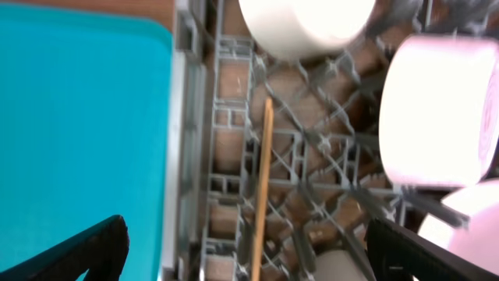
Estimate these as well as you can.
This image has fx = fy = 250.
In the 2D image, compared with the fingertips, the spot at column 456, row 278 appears lower.
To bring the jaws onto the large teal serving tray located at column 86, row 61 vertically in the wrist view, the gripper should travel 3 centimetres up.
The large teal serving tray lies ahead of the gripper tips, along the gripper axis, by 22 centimetres.
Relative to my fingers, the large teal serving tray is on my left.
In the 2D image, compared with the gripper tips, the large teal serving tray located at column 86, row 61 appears higher.
